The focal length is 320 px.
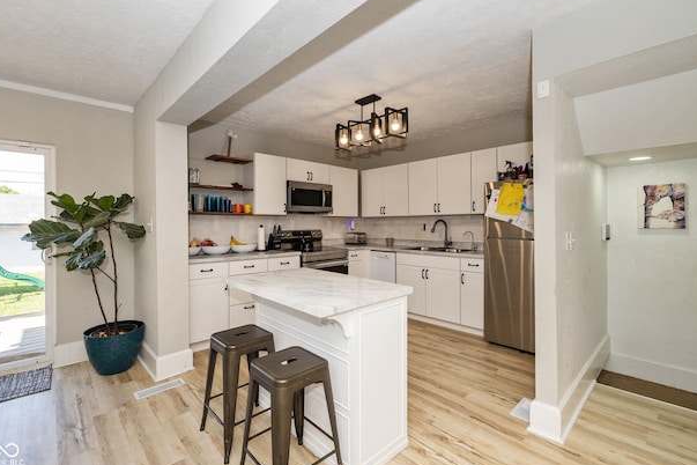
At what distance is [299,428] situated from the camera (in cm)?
190

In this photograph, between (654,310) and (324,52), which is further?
(654,310)

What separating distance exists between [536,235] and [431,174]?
8.25 ft

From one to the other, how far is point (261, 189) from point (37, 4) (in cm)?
248

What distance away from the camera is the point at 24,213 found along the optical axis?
2835mm

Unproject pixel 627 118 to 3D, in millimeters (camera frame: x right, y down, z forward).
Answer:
(1823, -748, 2149)

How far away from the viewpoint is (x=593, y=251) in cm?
265

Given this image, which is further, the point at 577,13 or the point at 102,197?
the point at 102,197

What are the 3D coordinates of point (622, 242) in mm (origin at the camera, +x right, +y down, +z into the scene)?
(2502, 88, 3013)

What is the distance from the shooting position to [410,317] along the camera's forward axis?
4.36m

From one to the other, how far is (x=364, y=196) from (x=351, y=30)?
3.34 meters

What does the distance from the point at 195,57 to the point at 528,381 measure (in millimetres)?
3433

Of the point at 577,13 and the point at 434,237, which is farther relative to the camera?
the point at 434,237

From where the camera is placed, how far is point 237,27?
1.55m

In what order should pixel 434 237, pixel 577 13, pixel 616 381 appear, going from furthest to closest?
1. pixel 434 237
2. pixel 616 381
3. pixel 577 13

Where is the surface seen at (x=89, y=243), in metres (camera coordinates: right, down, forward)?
(-2.21, 0.09, 2.70)

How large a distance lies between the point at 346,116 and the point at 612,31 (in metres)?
2.44

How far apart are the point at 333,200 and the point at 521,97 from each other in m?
2.70

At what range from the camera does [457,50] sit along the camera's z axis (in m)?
2.28

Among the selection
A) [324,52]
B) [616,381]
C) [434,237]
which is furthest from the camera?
[434,237]

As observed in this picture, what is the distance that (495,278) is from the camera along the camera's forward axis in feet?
11.2

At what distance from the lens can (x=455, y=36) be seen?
2.10 metres

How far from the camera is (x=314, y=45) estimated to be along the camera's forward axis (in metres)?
2.19
